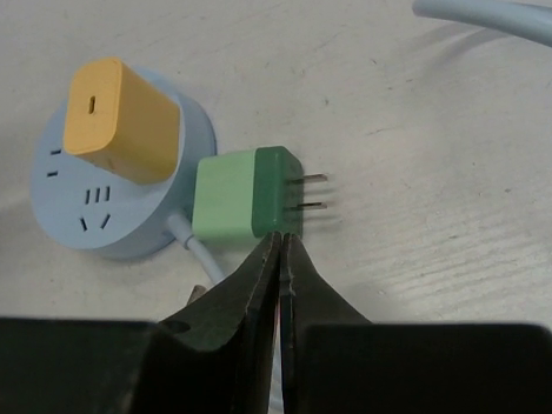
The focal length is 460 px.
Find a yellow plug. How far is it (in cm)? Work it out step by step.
Location: (120, 122)
Endpoints: (69, 95), (178, 143)
Apparent size = sqrt((178 - 69)**2 + (143 - 95)**2) = 119 px
True size ~ 4.9 cm
Depth = focal length * true size / apparent size = 460 * 4.9 / 119 = 18.9 cm
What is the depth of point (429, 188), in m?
0.200
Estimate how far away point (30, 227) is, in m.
0.278
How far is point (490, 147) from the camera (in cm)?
19.6
